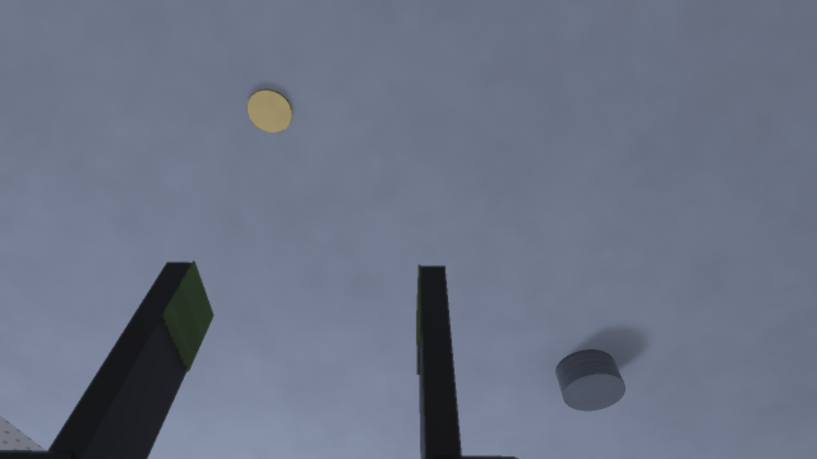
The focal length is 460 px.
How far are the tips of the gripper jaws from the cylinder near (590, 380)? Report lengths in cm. 23.8 cm.
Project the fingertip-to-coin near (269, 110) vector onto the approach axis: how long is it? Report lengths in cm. 10.7 cm.
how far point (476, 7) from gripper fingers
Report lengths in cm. 13.7 cm.
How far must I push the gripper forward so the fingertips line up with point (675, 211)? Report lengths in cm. 10.6 cm.
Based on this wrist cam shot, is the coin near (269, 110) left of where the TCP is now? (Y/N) Y.
